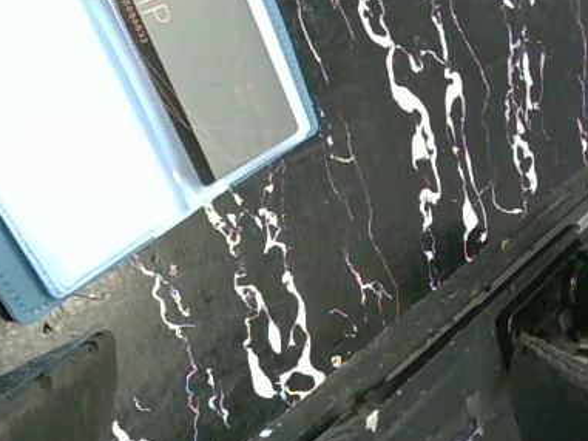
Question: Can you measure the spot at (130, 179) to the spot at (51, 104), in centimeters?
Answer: Roughly 3.6 cm in a straight line.

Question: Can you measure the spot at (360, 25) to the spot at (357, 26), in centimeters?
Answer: Roughly 0.2 cm in a straight line.

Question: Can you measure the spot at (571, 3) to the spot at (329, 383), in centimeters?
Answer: Roughly 34.9 cm in a straight line.

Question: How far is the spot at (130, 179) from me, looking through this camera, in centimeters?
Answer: Around 23.9 cm.

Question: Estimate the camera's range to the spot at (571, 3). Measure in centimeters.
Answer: 49.3 cm or so.

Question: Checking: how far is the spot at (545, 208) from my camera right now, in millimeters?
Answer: 468 mm from the camera.

